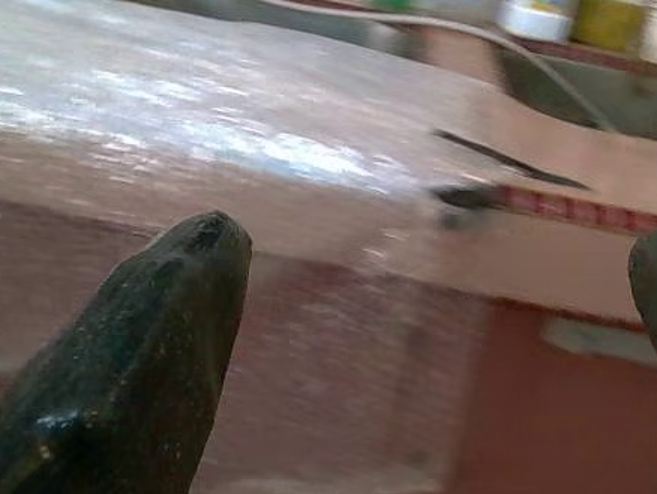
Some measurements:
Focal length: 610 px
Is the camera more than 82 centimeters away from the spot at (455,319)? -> no
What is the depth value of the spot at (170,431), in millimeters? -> 72 millimeters
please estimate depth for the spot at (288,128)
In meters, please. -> 0.357 meters
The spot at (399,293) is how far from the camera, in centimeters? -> 37.5 centimeters
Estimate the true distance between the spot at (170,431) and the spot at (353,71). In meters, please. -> 0.396 meters
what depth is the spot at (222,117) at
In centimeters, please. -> 36.0 centimeters
